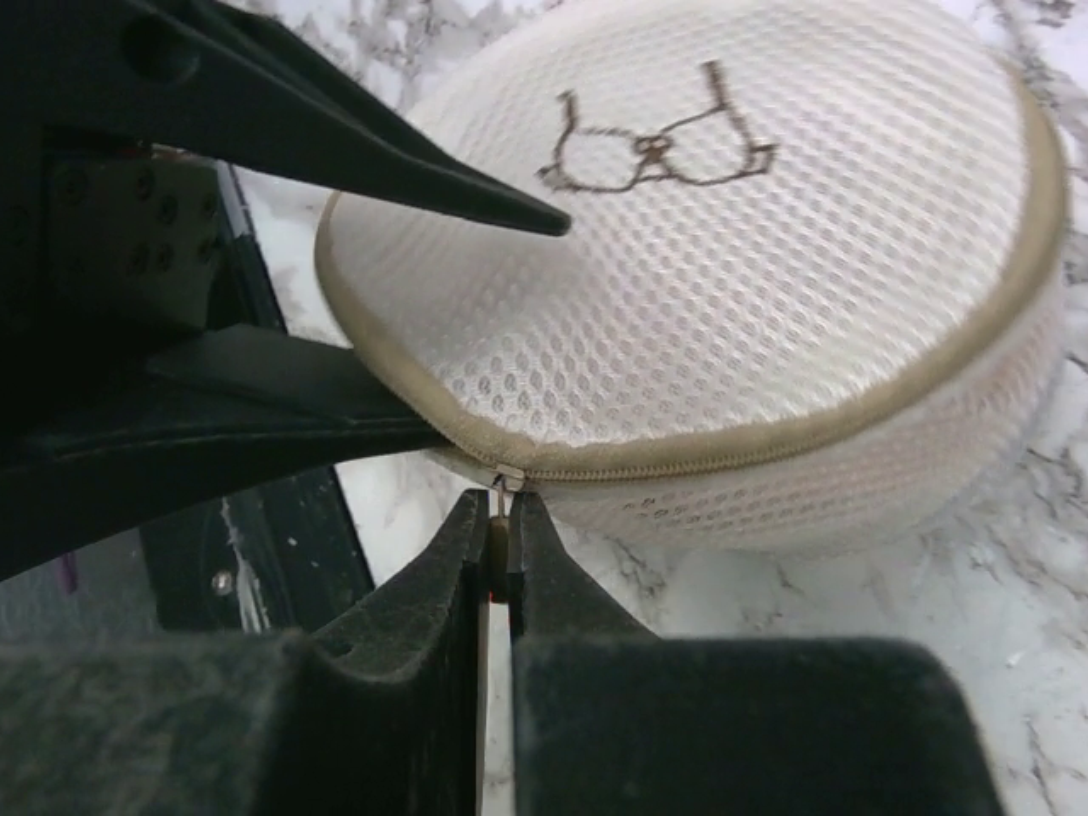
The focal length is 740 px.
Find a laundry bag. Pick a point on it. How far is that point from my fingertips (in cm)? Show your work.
Where the fingertips would meet: pixel (501, 504), depth ≈ 14.9 cm
Laundry bag: pixel (748, 366), depth ≈ 14.3 cm
Forward = object depth - fingertip depth = 14.3 - 14.9 = -0.6 cm
Right of the fingertips ≈ 4.8 cm
Down from the fingertips ≈ -2.7 cm
Total distance = √(forward² + right² + down²) = √((-0.6)² + 4.8² + (-2.7)²) = 5.5 cm
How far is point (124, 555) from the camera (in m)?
0.404
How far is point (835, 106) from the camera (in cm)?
16.8
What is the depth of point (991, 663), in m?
0.227
